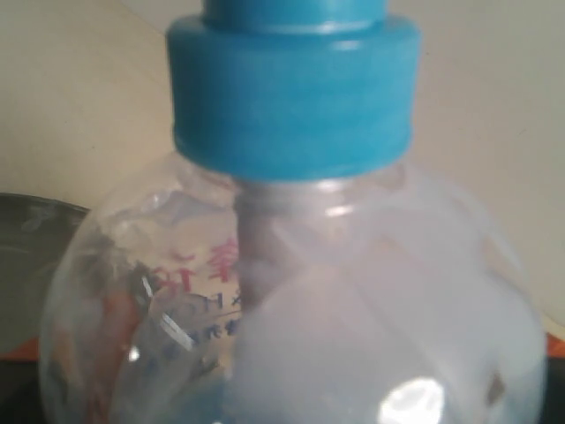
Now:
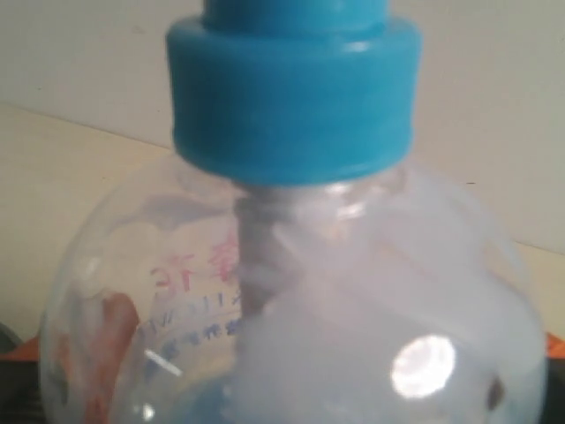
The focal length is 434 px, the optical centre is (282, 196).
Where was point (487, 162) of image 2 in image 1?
out of view
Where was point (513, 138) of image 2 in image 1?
out of view
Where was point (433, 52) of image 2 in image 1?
out of view
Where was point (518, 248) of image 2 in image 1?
out of view
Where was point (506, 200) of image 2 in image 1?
out of view
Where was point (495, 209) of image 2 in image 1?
out of view
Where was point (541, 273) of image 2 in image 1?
out of view
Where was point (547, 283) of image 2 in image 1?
out of view
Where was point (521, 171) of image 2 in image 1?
out of view
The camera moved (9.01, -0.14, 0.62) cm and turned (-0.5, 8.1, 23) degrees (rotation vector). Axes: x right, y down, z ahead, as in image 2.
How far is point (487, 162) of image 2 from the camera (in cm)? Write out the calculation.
Same point in image 1: out of view, so can't triangulate
Depth ≈ 33.3 cm
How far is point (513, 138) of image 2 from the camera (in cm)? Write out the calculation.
Same point in image 1: out of view, so can't triangulate
Depth ≈ 31.6 cm
